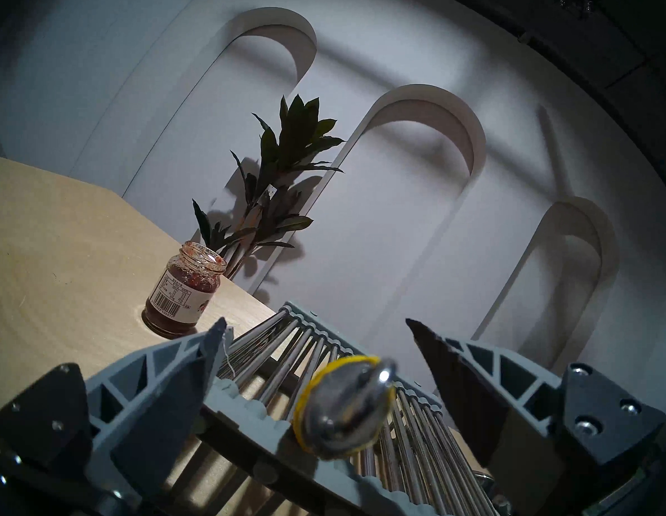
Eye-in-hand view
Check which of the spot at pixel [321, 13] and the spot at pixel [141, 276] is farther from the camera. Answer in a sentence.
Comparing the spot at pixel [141, 276] and the spot at pixel [321, 13], the more distant object is the spot at pixel [321, 13].
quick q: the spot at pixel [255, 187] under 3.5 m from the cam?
yes
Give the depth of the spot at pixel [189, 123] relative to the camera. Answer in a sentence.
The spot at pixel [189, 123] has a depth from the camera of 1.88 m.
